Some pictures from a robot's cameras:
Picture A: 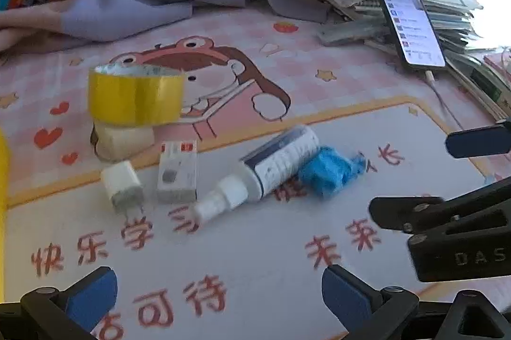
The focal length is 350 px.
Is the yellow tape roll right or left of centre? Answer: left
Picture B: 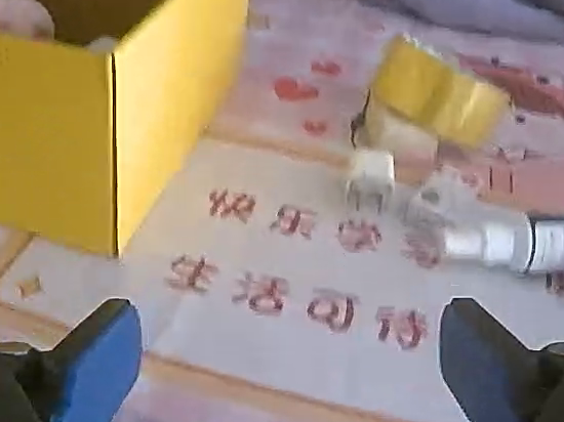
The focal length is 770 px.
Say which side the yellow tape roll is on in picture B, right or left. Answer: right
